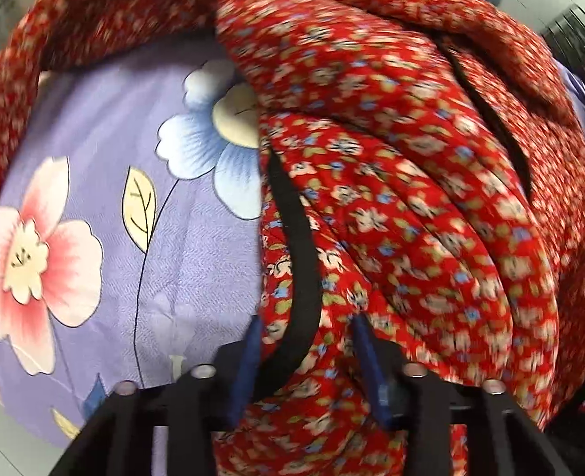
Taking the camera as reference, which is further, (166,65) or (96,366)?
(166,65)

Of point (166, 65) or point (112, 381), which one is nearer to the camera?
point (112, 381)

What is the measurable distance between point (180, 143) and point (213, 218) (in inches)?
2.43

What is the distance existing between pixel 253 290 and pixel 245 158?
0.084m

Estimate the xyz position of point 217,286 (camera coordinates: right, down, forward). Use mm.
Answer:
(-44, 28, 152)

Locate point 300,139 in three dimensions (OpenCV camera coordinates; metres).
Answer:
(0.004, -0.058, 0.153)

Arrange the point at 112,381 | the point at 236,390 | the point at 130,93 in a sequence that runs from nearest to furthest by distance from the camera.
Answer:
the point at 236,390 < the point at 112,381 < the point at 130,93

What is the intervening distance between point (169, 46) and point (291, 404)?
0.936 ft

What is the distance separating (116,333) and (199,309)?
60 millimetres

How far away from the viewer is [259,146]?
171 mm

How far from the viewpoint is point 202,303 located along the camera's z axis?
0.488ft

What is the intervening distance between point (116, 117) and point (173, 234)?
0.376ft

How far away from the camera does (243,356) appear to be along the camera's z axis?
0.284ft

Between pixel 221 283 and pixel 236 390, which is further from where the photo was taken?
pixel 221 283

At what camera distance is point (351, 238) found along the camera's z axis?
13.1 centimetres

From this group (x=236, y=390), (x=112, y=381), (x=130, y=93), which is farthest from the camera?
(x=130, y=93)

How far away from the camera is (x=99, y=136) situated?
6.35 inches

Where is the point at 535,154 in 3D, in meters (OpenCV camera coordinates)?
(0.245, -0.090, 0.185)

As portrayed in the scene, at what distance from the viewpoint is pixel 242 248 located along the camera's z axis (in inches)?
6.24

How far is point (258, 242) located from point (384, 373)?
0.106 meters

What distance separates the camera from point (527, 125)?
19.6 centimetres

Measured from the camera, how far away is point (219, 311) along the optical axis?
5.86 inches

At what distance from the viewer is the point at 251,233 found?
0.161m
